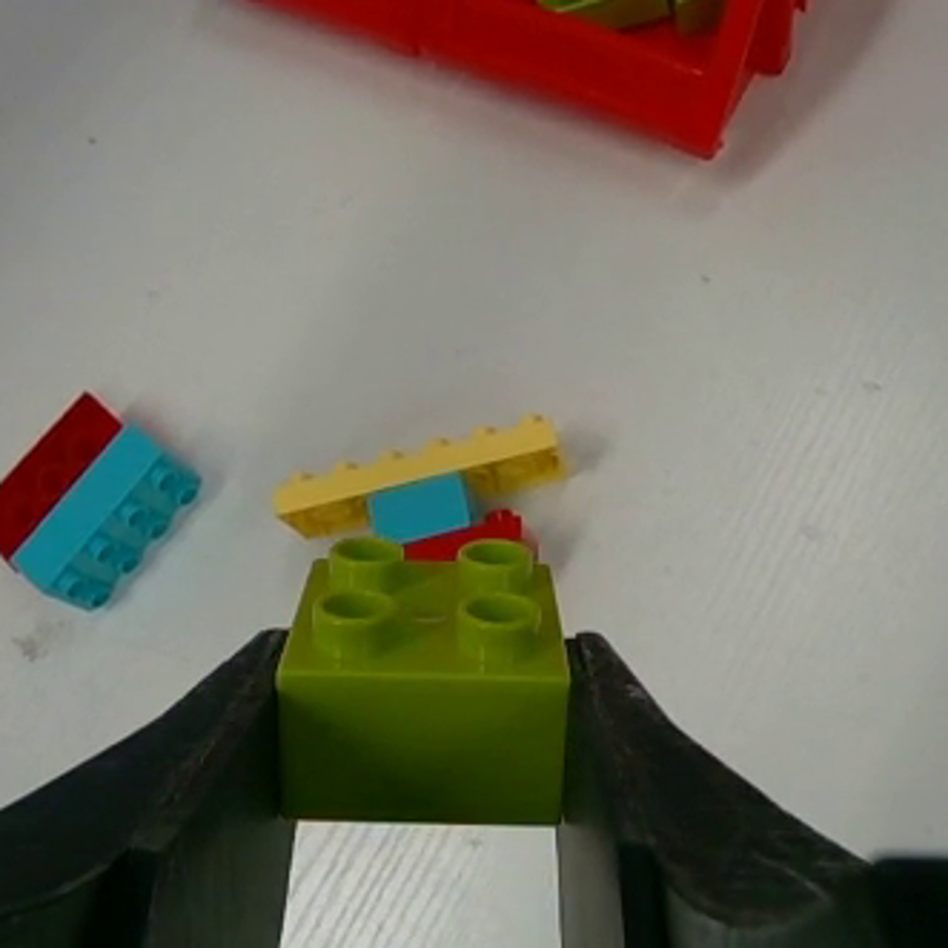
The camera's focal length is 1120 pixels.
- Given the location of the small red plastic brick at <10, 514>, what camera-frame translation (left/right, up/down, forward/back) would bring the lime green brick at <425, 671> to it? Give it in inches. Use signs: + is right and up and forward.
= (-6.2, +0.8, +10.9)
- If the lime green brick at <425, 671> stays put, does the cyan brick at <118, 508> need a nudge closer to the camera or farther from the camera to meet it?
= closer
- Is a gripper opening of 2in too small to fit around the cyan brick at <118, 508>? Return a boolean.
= False
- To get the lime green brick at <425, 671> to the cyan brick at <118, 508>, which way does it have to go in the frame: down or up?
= up
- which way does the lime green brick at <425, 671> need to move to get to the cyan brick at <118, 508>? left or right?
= left
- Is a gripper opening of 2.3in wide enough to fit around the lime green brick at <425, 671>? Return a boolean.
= True
